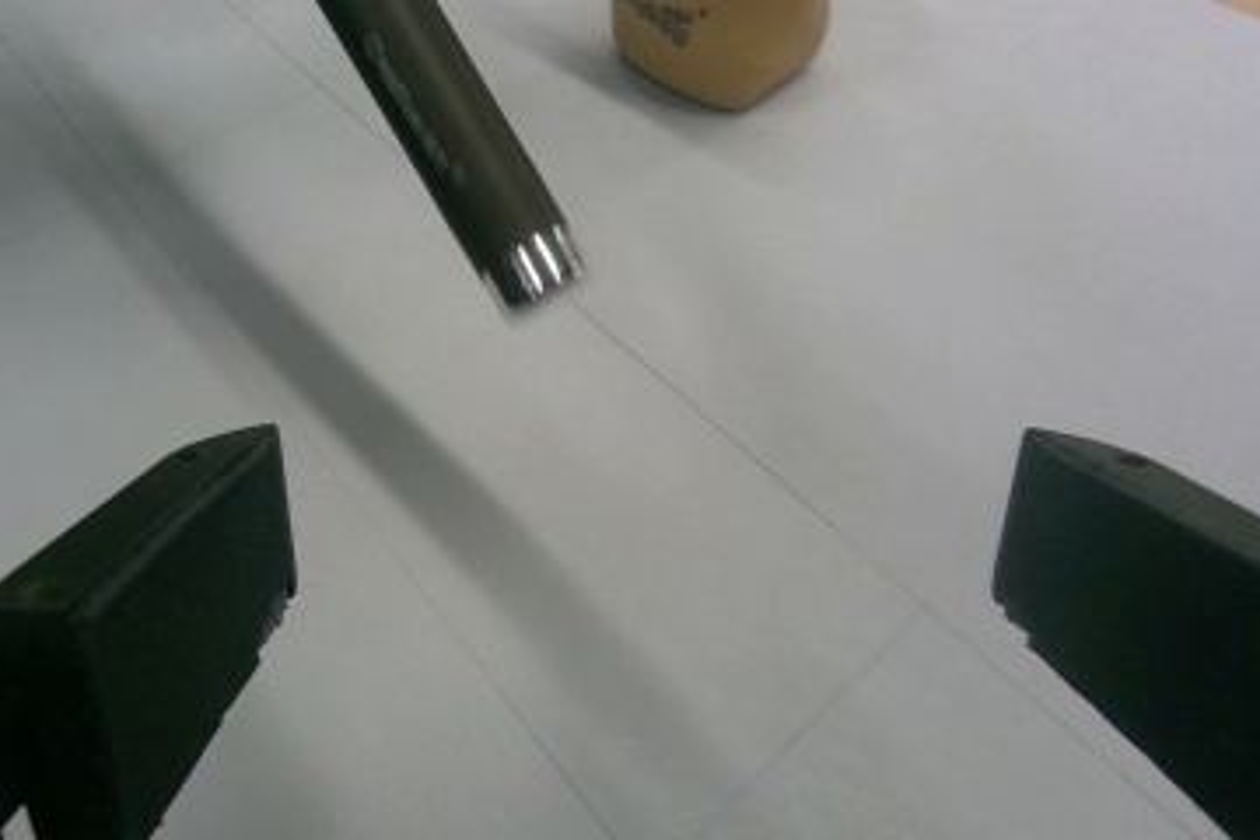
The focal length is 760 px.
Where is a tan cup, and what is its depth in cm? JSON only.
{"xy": [719, 50], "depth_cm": 27.4}
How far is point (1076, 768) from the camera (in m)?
0.167
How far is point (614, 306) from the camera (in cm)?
24.8
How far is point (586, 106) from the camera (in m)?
0.307
